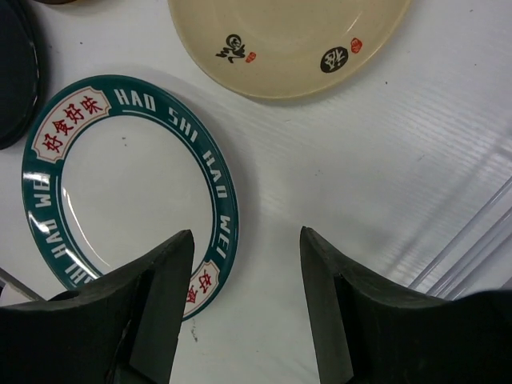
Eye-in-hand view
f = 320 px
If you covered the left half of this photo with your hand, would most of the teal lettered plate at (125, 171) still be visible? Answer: No
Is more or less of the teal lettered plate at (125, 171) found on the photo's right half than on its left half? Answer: Less
